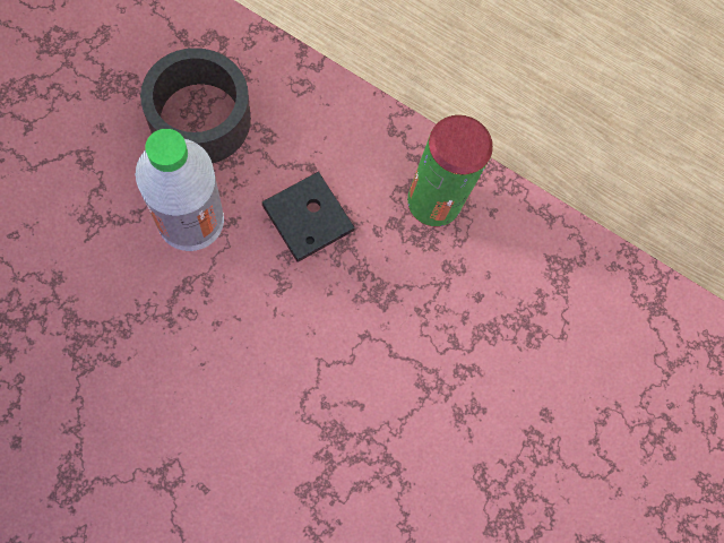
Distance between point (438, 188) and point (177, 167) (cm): 21.9 cm
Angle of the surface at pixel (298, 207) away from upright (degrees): 90 degrees
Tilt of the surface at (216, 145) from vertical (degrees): 1 degree
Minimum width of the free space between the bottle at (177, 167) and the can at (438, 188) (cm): 17.5 cm
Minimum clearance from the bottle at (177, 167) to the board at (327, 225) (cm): 3.7 cm
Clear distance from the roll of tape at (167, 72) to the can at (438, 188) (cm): 16.7 cm
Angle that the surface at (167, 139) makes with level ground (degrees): 0 degrees
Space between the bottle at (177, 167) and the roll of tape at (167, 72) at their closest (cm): 2.5 cm
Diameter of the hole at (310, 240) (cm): 0.8 cm
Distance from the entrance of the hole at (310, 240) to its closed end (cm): 0.8 cm
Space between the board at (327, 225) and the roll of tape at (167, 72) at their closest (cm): 6.0 cm
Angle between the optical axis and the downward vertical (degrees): 17 degrees
